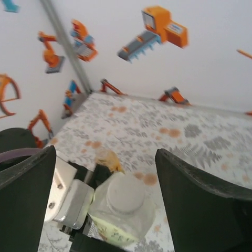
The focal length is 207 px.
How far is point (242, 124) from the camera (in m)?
0.66
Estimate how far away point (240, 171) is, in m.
0.57
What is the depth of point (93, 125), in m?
0.90
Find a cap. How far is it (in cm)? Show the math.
Location: (122, 193)
Edge pixels: (107, 188), (144, 199)
Span in the image = sqrt((144 - 107)^2 + (199 - 188)^2) = 39 px
Physical span: about 3.7 cm
Depth = focal length * physical span / span in the image = 207 * 3.7 / 39 = 19.6 cm
